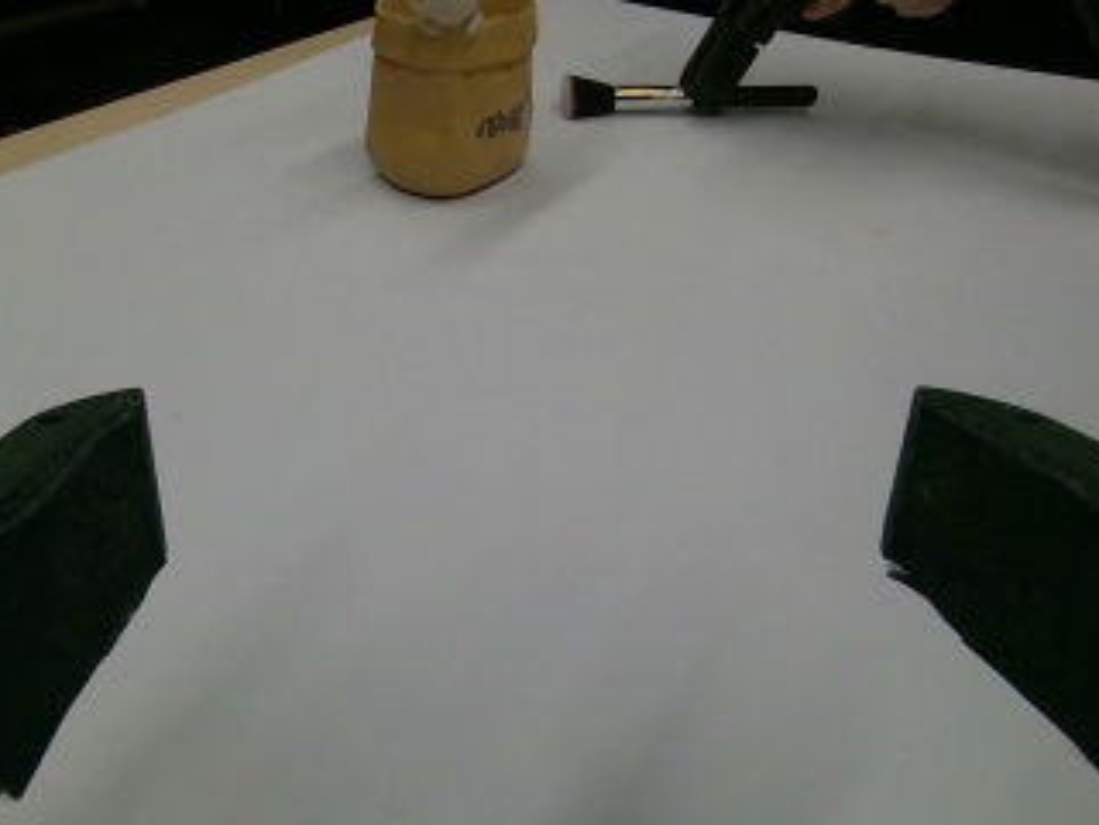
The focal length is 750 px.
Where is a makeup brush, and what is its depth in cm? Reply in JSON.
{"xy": [595, 97], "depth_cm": 43.1}
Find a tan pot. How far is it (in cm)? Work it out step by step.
Pixel: (448, 132)
Endpoints: (374, 93), (532, 100)
Apparent span = sqrt((532 - 374)^2 + (100 - 93)^2) = 158 px
Physical span ≈ 7.5 cm
Depth = focal length * physical span / apparent span = 750 * 7.5 / 158 = 35.6 cm
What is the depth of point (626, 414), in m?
0.252
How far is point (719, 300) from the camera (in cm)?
30.3
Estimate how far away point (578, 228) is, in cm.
34.4
